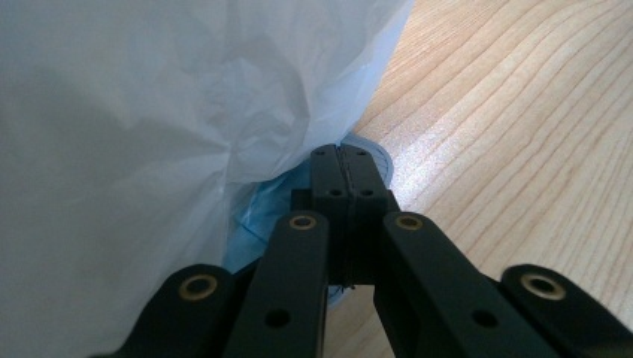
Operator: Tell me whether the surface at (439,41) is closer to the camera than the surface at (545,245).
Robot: no
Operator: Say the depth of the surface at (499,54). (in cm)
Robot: 16.7
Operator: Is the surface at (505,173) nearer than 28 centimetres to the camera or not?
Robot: yes
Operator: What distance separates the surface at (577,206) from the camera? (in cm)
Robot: 11.8
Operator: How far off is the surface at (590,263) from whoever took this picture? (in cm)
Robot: 10.7
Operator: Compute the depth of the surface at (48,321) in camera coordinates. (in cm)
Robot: 10.0
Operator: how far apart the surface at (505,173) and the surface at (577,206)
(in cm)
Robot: 2.6
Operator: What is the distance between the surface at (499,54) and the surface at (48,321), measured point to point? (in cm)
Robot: 21.9
